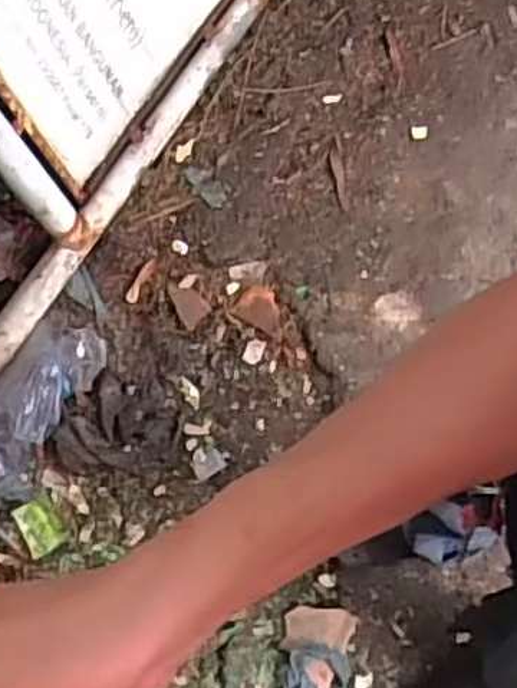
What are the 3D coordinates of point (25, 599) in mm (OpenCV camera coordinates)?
(-87, 93, 344)

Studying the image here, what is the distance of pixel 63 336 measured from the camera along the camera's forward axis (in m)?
1.39

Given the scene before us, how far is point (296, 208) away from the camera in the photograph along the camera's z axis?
145.9 centimetres

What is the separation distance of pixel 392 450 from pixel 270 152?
1.16 m

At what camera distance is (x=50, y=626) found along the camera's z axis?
330 millimetres

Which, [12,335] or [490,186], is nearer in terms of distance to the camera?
[12,335]

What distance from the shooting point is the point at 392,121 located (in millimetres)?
1503

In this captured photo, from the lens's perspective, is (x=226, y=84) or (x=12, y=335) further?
(x=226, y=84)

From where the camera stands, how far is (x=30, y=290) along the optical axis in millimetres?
1367

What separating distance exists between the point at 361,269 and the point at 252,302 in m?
0.19

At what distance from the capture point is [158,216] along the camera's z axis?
4.734 feet

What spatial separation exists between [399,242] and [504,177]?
22.4cm

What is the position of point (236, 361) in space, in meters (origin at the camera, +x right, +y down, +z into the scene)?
(-0.036, 0.025, 1.427)

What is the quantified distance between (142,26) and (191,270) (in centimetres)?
39.4

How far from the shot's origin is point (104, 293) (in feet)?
4.64

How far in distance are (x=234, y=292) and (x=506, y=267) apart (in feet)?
1.46

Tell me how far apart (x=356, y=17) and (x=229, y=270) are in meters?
0.53

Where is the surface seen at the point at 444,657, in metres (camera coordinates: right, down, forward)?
(0.260, 0.432, 1.329)

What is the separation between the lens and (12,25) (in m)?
1.10

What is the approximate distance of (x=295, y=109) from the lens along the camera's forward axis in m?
1.49
